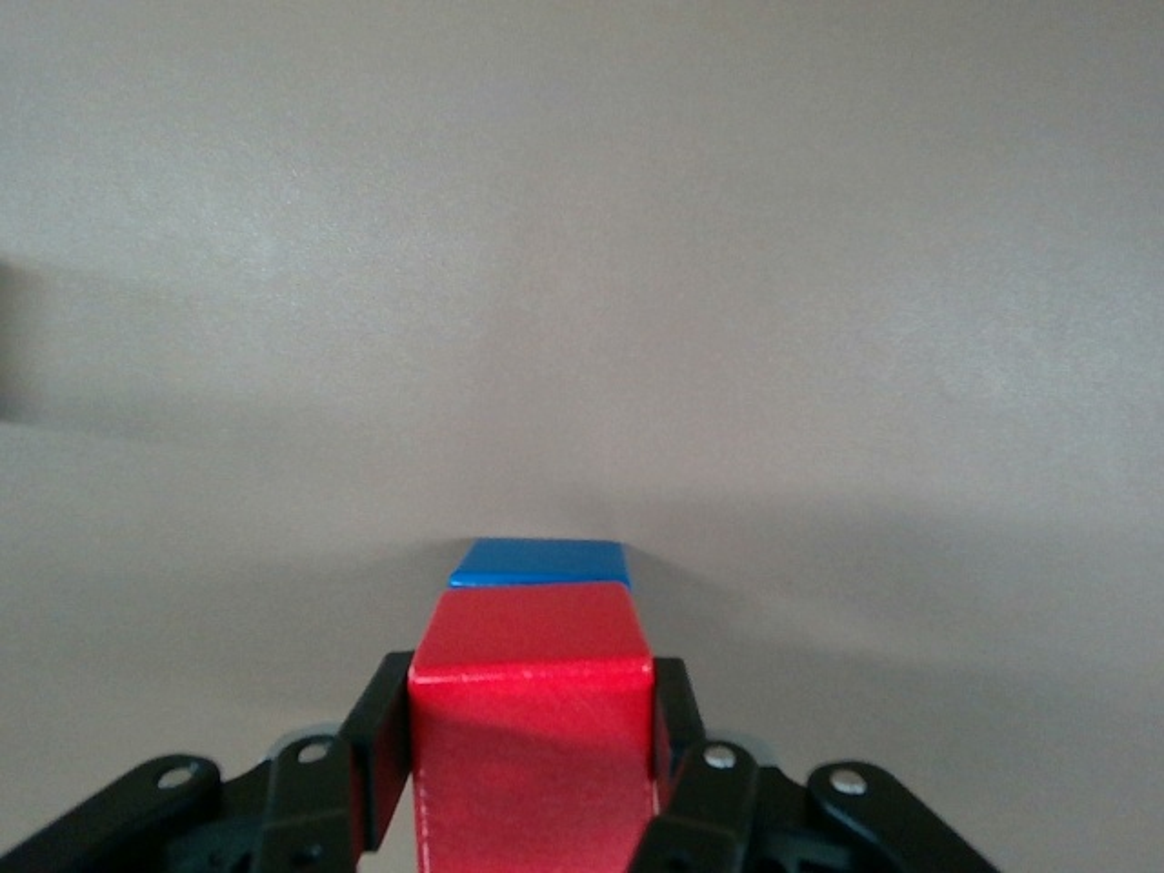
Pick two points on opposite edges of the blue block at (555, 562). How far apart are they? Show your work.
Real span ≈ 4.9 cm
Opposite edges: (461, 562), (624, 562)
Span in the image = 624 - 461 = 163 px
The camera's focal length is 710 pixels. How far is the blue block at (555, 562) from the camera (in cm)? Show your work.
Distance from the camera = focal length * real span / span in the image = 710 * 4.9 / 163 = 21.3 cm
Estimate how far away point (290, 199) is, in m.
0.228
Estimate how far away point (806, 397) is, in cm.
23.2
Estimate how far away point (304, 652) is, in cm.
23.8
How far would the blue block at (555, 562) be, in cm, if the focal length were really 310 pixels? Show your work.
Distance from the camera = focal length * real span / span in the image = 310 * 4.9 / 163 = 9.3 cm
